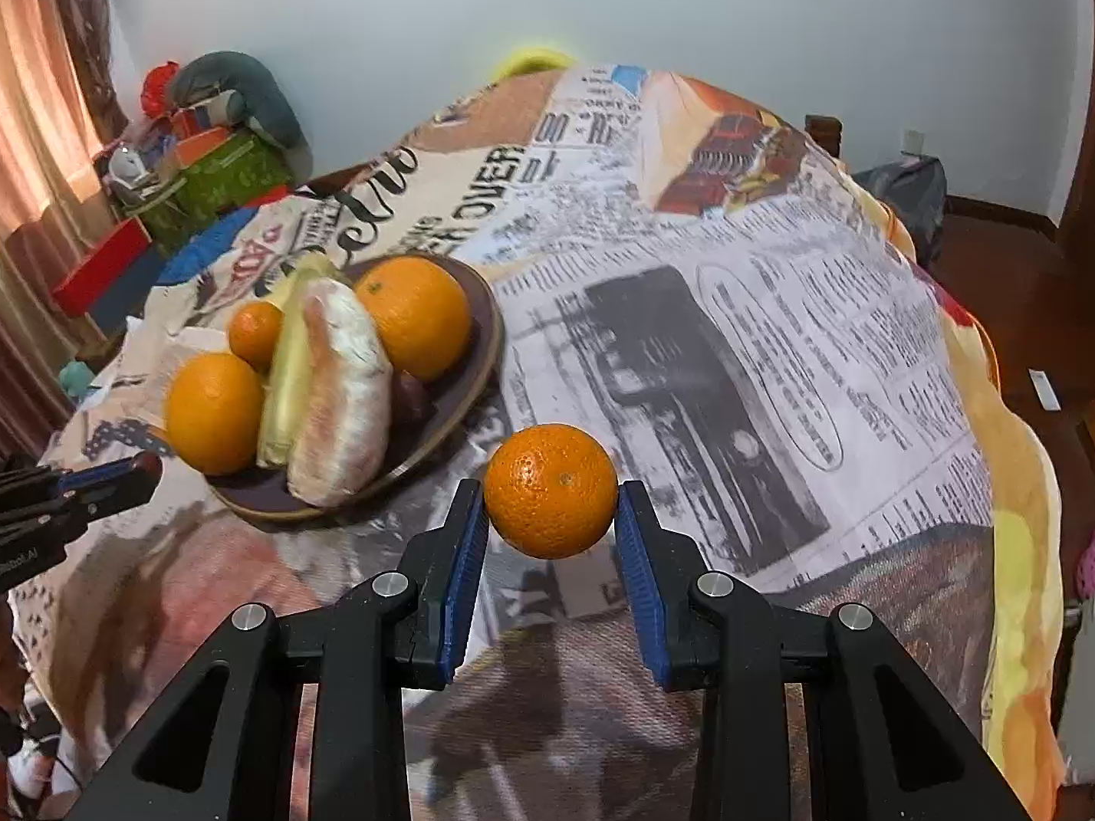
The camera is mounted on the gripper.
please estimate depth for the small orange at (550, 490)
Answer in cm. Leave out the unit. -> 10.5
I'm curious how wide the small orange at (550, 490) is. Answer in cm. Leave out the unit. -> 3.3
